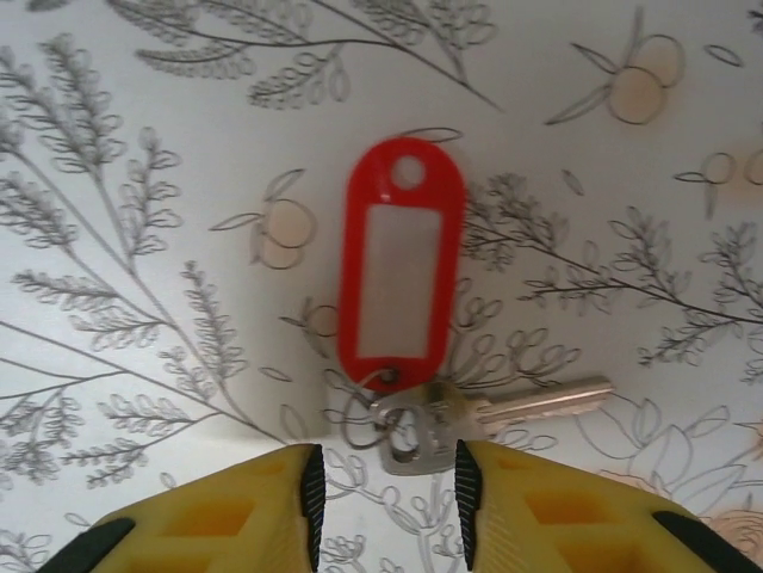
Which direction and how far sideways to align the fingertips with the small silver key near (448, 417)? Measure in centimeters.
1.3cm to the right

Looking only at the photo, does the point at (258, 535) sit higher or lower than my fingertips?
lower

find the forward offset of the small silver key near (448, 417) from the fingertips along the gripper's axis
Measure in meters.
0.011m

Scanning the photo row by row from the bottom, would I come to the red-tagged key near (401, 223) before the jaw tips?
no

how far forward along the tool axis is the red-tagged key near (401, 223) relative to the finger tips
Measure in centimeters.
1.3cm

